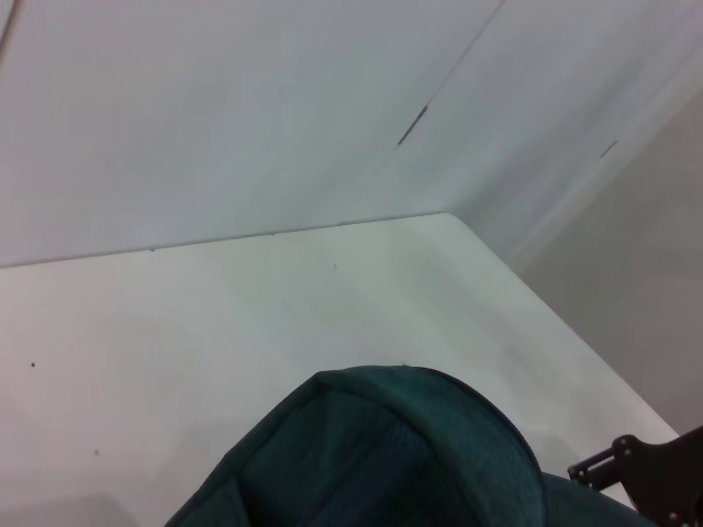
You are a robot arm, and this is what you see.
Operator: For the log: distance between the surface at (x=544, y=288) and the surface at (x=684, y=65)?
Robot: 637 mm
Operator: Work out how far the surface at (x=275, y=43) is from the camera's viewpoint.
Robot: 383 mm
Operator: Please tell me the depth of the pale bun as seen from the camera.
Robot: I can't find the pale bun in this picture.
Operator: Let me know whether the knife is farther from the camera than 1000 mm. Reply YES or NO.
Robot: I can't spot any knife.
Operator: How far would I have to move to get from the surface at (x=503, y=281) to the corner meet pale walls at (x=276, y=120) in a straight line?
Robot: 451 mm
